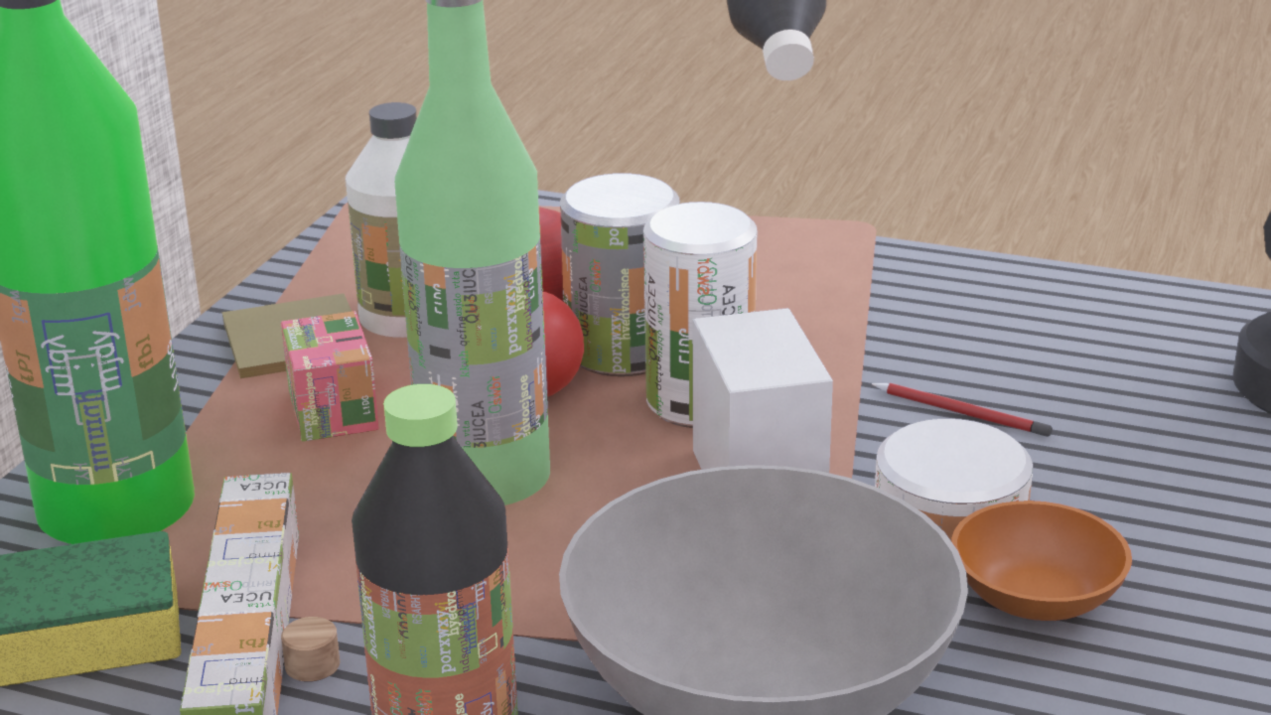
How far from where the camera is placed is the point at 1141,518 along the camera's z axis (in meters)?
1.052

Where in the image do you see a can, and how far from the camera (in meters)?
(610,266), 1.160 meters

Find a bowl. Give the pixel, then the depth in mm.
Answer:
[763,594], 972 mm

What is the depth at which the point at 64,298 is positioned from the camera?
0.971m

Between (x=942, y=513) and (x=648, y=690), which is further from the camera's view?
(x=942, y=513)

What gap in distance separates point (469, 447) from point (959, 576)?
297 millimetres

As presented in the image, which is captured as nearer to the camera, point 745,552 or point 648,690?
point 648,690

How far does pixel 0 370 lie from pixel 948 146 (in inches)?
77.81

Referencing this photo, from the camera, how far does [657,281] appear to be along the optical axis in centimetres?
110.5

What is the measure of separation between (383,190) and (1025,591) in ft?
1.570

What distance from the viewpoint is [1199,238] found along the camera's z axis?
276.7 cm

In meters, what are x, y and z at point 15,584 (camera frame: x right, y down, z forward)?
(-0.309, 0.113, 0.949)

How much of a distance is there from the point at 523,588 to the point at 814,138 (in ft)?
7.238

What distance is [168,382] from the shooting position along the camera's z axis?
1.034m

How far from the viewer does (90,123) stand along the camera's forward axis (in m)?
0.943

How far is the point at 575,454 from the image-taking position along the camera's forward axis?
44.08 inches

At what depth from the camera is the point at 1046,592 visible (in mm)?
987

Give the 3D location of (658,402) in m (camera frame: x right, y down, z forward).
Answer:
(0.014, 0.027, 1.144)

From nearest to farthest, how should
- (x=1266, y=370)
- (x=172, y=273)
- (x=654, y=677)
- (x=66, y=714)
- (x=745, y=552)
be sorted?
(x=654, y=677)
(x=66, y=714)
(x=745, y=552)
(x=1266, y=370)
(x=172, y=273)
